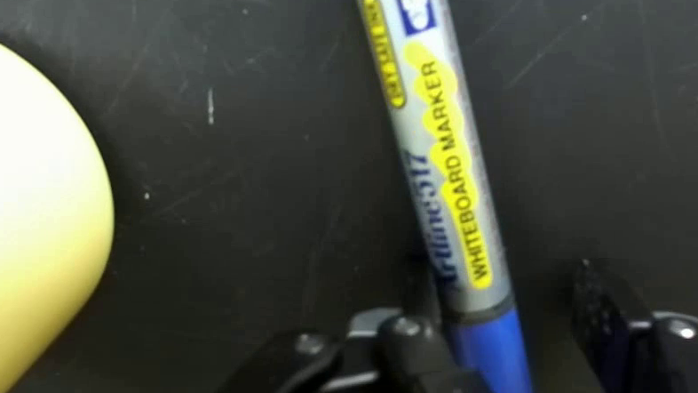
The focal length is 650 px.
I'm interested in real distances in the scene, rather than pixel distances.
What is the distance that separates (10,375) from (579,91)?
13.7cm

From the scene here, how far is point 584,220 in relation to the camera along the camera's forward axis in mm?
164

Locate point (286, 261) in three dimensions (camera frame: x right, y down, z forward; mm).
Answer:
(-17, 18, 176)

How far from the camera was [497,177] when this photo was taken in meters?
0.163

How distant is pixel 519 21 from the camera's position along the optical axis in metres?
0.151

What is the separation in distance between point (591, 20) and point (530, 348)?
8.8cm

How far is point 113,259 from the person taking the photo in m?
0.180

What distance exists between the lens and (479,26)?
15.2cm

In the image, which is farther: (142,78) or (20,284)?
(142,78)

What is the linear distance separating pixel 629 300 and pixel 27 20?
0.153 m

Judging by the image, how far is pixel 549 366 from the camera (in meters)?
0.179

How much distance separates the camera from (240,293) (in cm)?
18.0

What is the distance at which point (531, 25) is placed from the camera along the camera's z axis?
151mm

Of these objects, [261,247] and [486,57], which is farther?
[261,247]

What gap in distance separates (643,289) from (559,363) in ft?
0.101

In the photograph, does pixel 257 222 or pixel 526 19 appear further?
pixel 257 222

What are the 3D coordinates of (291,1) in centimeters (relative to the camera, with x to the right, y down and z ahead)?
(-1.3, -4.5, 15.4)

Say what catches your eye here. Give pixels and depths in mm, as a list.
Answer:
- blue-capped marker [440,143]: 140 mm
